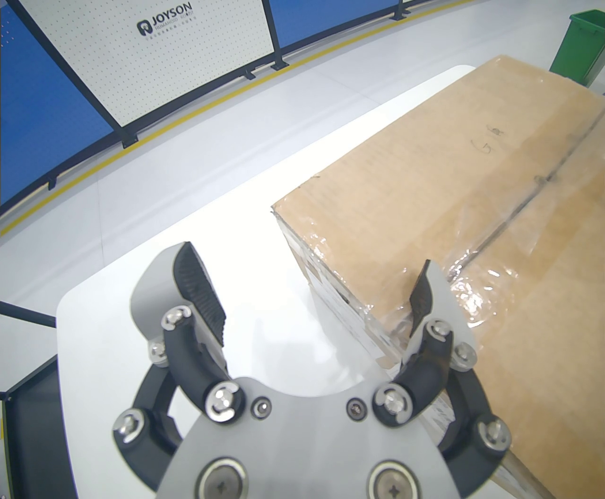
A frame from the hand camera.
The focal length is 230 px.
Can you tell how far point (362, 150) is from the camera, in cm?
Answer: roughly 18.1 cm
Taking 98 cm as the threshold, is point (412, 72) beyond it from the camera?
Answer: yes
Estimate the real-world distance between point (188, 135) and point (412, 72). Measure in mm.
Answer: roughly 1800 mm
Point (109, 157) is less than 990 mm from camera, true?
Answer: no
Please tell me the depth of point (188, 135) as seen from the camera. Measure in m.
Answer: roughly 1.721 m
